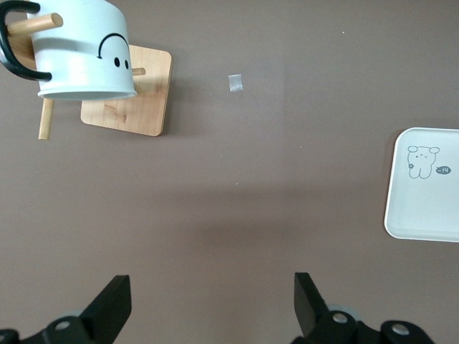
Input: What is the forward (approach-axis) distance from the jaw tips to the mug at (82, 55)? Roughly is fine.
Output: 10 cm
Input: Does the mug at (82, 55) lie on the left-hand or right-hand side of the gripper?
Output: left
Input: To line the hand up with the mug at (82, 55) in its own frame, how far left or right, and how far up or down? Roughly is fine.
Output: left 13 cm and up 16 cm
